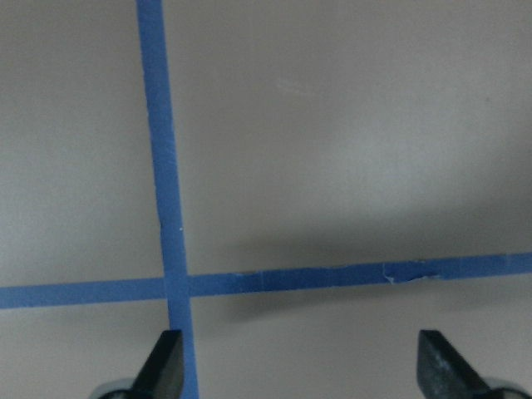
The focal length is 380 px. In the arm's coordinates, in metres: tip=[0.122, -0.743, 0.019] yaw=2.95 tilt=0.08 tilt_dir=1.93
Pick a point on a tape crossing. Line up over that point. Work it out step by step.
Tape crossing: pixel (174, 288)
Spot straight below the gripper: (293, 319)
Error right in the image ≈ -0.053 m
Error up in the image ≈ 0.017 m
Image right, in the arm's axes = (cos(yaw), sin(yaw)) = (cos(2.95), sin(2.95)) = (-0.982, 0.190)
Image up, in the arm's axes = (-sin(yaw), cos(yaw)) = (-0.190, -0.982)
Move = error right × image right + error up × image up = -0.053 × (-0.982, 0.190) + 0.017 × (-0.190, -0.982) = (0.049, -0.027) m
New position = tip + move = (0.122, -0.743) + (0.049, -0.027) = (0.171, -0.770) m
Distance to move = √(0.049² + (-0.027)²) = 0.056 m
Lined up to begin with (within 0.02 m)? 0.056 ≥ 0.02, so no
